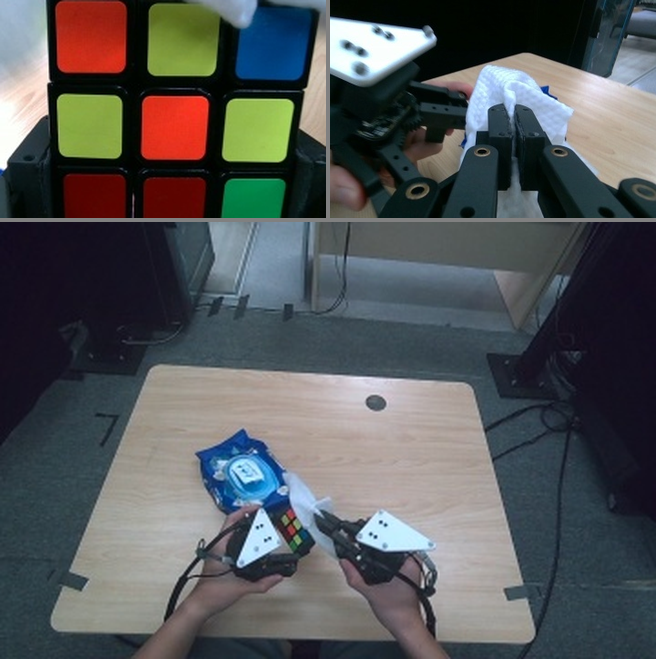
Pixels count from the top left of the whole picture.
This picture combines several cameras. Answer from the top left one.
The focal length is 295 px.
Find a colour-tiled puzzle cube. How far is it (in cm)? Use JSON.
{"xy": [177, 107], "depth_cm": 7.2}
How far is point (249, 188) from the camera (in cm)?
7.6
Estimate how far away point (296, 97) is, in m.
0.071
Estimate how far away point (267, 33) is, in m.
0.067
